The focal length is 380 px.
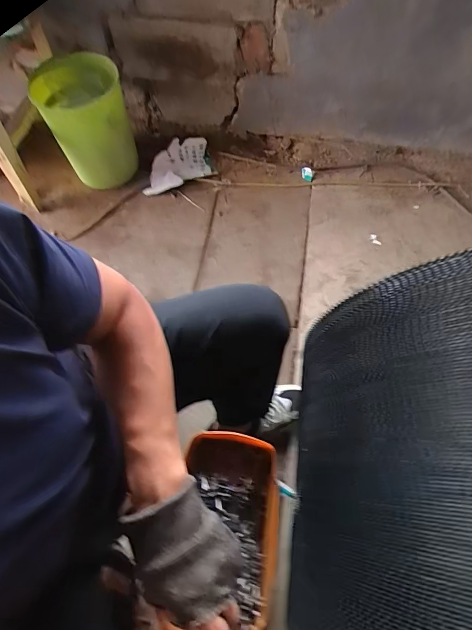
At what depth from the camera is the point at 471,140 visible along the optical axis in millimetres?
1218

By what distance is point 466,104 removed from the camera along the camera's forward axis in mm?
1172

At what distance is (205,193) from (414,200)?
0.66 metres

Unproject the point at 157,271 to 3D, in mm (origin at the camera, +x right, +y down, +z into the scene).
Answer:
(-232, -127, 1122)

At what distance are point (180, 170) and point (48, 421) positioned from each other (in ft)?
3.70

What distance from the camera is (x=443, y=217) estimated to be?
1196mm

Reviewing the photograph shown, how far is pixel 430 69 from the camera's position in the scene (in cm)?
112.0

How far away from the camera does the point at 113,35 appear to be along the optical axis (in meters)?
1.13

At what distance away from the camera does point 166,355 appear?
0.44 metres

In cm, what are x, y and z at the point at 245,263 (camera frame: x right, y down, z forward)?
(2.6, -14.4, 107.9)

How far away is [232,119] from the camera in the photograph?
4.245ft

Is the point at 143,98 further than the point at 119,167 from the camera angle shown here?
Yes

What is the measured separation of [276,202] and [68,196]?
687mm

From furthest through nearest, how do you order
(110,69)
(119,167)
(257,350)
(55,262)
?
(119,167) → (110,69) → (257,350) → (55,262)

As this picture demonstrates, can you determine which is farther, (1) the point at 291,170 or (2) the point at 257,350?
(1) the point at 291,170

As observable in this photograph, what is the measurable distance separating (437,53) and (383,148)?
0.907 feet

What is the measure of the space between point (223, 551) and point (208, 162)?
1209 mm

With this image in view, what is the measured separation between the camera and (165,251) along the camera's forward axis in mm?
1149

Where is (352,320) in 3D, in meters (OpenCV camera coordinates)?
(0.131, 0.006, 0.428)

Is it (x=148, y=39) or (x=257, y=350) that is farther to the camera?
(x=148, y=39)

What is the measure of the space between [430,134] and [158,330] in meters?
1.23

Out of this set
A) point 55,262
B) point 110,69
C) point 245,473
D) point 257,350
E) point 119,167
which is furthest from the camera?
point 119,167

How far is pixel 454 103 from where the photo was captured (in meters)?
1.18
